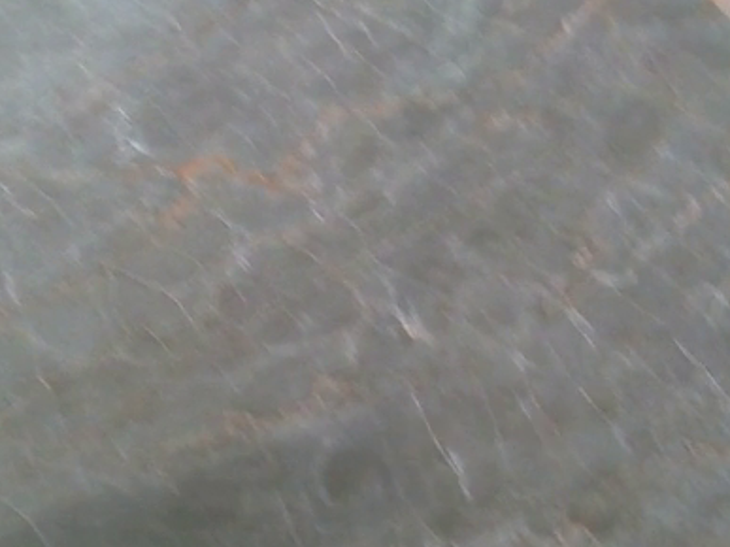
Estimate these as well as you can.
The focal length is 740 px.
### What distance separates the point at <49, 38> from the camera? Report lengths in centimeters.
The camera is 25.4 cm from the point at <49, 38>.

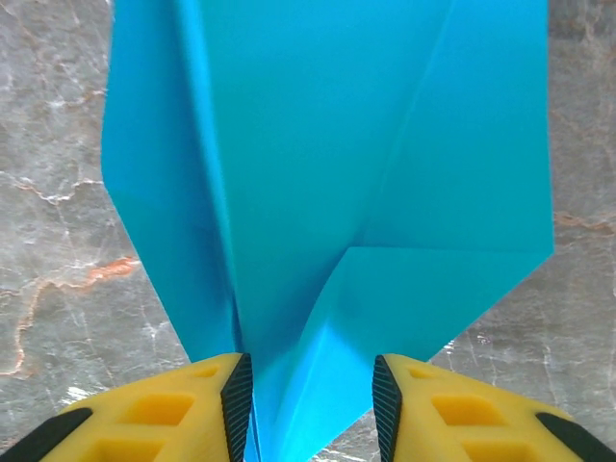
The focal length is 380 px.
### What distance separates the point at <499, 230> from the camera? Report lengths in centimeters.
The camera is 9.7 cm from the point at <499, 230>.

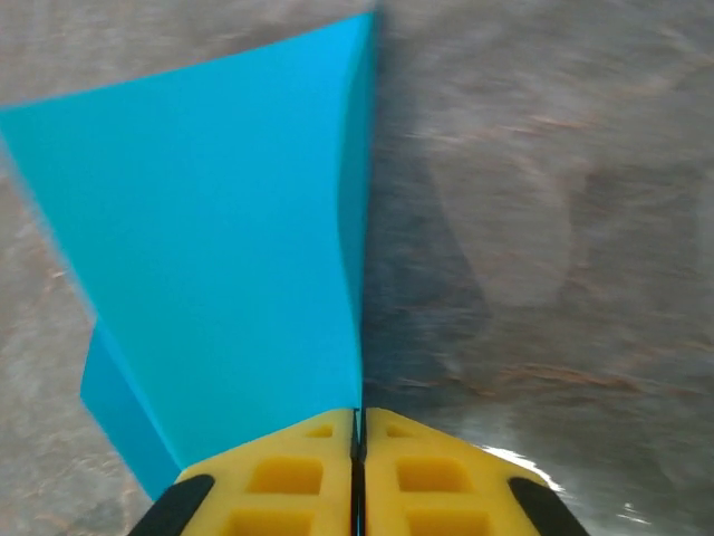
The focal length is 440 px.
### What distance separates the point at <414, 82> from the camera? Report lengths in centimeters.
The camera is 10.6 cm from the point at <414, 82>.

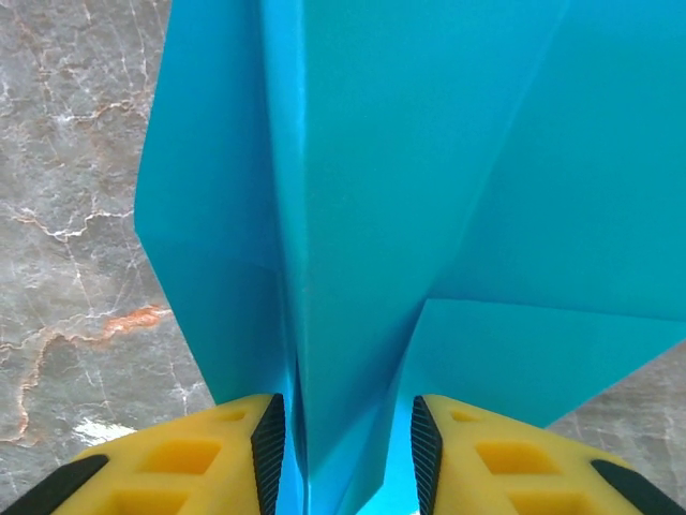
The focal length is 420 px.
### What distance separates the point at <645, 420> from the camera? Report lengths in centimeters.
The camera is 10.0 cm from the point at <645, 420>.

